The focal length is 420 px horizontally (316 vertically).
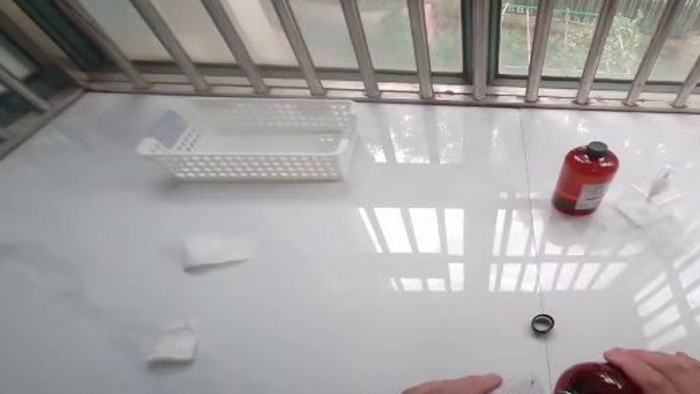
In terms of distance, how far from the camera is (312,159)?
2.159ft

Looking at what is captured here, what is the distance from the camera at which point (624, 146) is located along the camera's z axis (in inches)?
28.46

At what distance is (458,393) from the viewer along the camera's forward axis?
277 millimetres

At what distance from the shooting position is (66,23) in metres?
0.943

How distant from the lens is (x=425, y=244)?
1386mm

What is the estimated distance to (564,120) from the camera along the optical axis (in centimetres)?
72.4

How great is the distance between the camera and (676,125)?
0.667m

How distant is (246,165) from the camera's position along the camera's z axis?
0.693 meters
